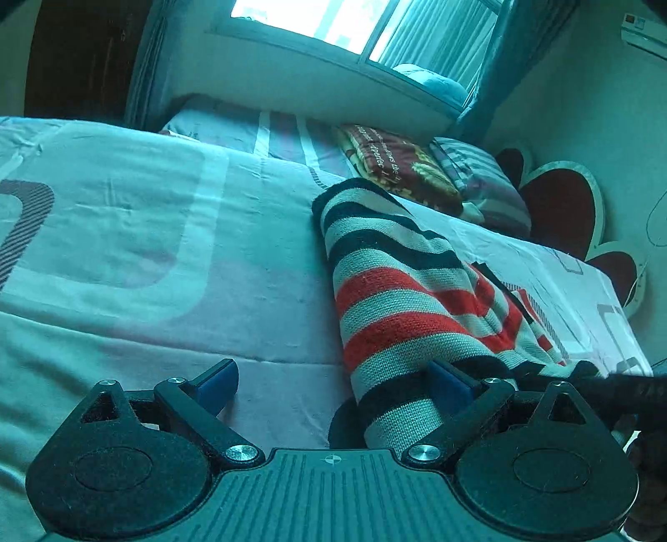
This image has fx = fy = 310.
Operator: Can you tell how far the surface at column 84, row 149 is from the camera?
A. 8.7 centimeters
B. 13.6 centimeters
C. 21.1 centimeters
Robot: C
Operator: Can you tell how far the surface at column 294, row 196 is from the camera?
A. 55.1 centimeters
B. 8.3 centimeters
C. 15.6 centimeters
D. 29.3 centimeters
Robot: D
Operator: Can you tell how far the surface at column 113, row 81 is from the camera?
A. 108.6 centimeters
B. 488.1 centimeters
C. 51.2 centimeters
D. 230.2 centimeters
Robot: A
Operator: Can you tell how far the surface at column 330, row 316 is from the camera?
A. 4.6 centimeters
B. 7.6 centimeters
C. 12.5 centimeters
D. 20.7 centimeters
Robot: D
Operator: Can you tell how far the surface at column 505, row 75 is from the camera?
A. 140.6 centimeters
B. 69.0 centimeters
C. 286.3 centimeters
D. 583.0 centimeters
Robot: A
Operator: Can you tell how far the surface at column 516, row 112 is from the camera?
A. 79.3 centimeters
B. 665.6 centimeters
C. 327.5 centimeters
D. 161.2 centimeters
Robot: D
